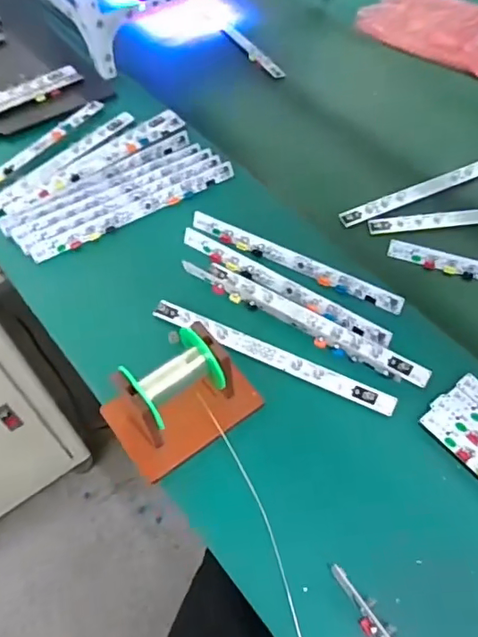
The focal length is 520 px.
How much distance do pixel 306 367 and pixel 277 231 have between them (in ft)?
0.750

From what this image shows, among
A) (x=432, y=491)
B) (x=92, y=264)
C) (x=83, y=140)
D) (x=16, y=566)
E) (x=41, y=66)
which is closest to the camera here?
(x=432, y=491)

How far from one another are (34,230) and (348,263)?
15.88 inches

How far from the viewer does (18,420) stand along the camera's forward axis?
3.178ft

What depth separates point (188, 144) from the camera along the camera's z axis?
793 millimetres

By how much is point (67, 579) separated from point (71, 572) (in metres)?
0.016

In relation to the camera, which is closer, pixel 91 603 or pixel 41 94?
pixel 41 94

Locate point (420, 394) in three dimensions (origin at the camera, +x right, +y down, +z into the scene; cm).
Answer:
(19.0, 8.0, 53.2)

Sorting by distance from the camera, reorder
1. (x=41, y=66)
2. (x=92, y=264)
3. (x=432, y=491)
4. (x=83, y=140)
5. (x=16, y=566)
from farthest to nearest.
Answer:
(x=16, y=566) → (x=41, y=66) → (x=83, y=140) → (x=92, y=264) → (x=432, y=491)

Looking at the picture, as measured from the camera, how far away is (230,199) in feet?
2.431

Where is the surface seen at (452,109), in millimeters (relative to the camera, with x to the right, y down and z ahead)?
(341, -331, 839)

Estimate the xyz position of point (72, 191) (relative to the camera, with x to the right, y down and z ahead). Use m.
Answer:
(-0.224, -0.170, 0.740)

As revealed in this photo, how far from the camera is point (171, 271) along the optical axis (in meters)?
0.702

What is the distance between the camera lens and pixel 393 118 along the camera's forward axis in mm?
855

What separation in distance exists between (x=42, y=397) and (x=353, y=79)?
79.0 cm

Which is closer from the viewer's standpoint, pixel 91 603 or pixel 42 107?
pixel 42 107

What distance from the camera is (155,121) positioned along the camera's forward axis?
0.826 metres

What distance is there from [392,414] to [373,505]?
0.095m

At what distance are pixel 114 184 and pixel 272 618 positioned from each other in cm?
57.4

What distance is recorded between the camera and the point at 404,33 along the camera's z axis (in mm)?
970

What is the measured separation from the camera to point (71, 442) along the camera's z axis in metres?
1.122

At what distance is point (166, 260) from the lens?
70.9 centimetres

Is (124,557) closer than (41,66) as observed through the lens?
No
